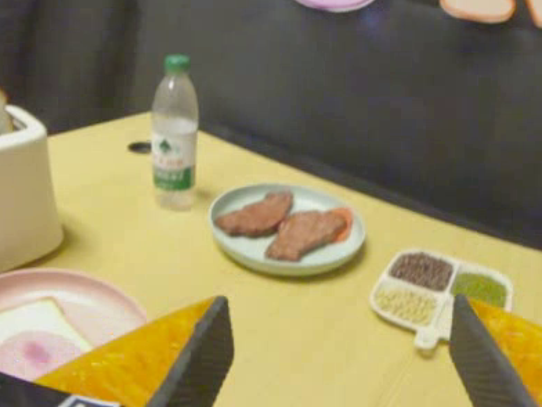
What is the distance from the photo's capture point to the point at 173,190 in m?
0.63

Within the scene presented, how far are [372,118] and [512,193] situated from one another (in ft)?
0.95

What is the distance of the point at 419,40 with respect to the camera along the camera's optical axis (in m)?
0.66

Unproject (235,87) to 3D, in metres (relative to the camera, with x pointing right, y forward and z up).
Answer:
(-0.079, 0.925, 0.274)

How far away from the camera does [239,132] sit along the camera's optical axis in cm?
96.5

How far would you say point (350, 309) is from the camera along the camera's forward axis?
50.3 centimetres

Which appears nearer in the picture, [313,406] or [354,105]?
[313,406]

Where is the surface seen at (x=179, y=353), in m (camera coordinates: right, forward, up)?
(-0.026, 0.117, -0.048)

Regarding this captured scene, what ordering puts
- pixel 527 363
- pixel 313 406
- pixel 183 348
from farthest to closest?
1. pixel 313 406
2. pixel 183 348
3. pixel 527 363

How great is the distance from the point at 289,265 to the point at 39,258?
0.994 ft

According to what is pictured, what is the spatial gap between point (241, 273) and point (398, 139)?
1.320 ft

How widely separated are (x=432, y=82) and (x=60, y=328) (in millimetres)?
659

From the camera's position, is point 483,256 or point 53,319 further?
point 483,256

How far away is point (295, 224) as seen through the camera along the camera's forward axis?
60.8cm

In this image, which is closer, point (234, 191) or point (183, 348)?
point (183, 348)

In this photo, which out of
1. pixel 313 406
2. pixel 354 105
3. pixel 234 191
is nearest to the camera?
pixel 313 406

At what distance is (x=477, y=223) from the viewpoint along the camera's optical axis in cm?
73.6

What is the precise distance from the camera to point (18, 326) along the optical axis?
1.215 feet

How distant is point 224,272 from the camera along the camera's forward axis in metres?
0.55

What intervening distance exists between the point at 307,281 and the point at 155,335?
0.43m

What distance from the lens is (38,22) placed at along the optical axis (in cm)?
82.5

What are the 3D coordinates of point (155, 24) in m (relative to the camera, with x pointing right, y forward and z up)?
(-0.291, 0.973, 0.467)

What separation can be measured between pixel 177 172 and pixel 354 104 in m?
0.36
